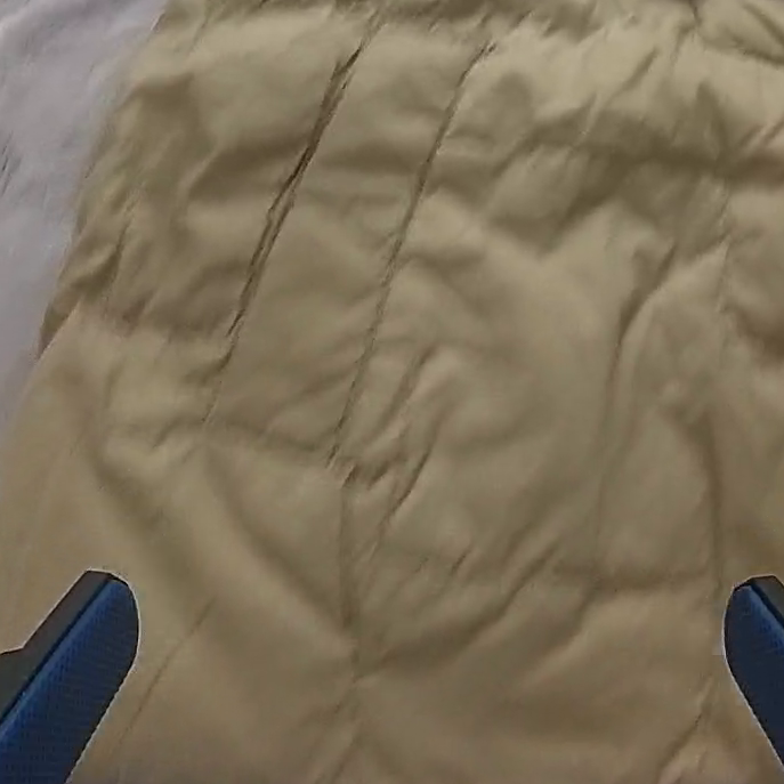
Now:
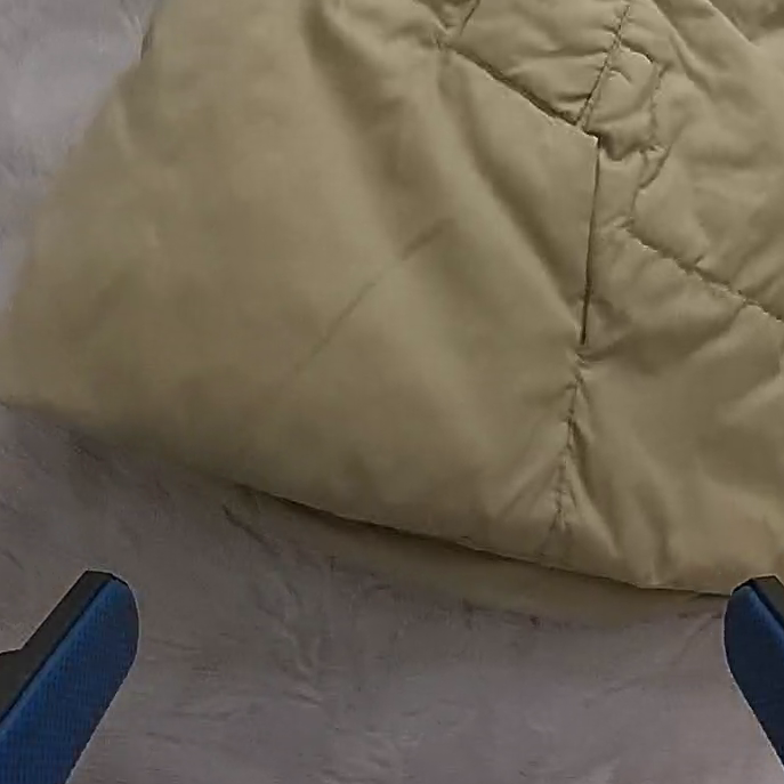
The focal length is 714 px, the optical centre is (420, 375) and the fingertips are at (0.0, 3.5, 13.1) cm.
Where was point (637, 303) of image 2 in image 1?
[396, 621]
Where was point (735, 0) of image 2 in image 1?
[517, 217]
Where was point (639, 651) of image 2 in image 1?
out of view
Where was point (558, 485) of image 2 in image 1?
[350, 773]
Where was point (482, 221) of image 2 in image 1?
[244, 588]
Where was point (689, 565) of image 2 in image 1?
out of view
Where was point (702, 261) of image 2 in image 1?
[467, 558]
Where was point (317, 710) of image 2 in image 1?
out of view
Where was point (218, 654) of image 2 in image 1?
out of view
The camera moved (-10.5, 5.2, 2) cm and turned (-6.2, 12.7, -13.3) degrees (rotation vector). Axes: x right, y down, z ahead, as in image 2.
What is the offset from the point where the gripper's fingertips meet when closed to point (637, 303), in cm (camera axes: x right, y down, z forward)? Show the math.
Match in image 1: (396, 621)
Lens distortion: small
Without the rotation = (396, 621) rotated by (6.2, -12.7, 13.3) degrees = (190, 515)
Disparity in x = 190 - 637 = -447 px
Pixels from centre = 190 - 420 = -230 px
Depth = (focal length * move right - pixels from centre * move ahead) / disparity = (714 * (-10.5) - (-230) * 2) / (-447) = (-7497 - (-460)) / (-447) = -7037 / (-447) = 15.7 cm
Right of the camera = (x - centre x) * depth / focal length = (637 - 420) * 15.7 / 714 = 4.8 cm
Down from the camera = (y - centre y) * depth / focal length = (303 - 375) * 15.7 / 714 = -1.6 cm
From the fingertips = (right, down, depth) - fingertips = (4.8, -1.6, 15.7) - (0.0, 3.5, 13.1) = (4.8, -5.1, 2.6) cm
Between the fingers? no
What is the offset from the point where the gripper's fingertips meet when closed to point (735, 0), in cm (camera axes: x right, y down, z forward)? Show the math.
Match in image 1: (517, 217)
Lens distortion: too large to triangulate
Depth ~ 18.7 cm
Right of the camera ~ 10.0 cm
Down from the camera ~ -11.9 cm
From the fingertips = (right, down, depth) - fingertips = (10.0, -11.9, 18.7) - (0.0, 3.5, 13.1) = (10.0, -15.4, 5.6) cm
Between the fingers? no
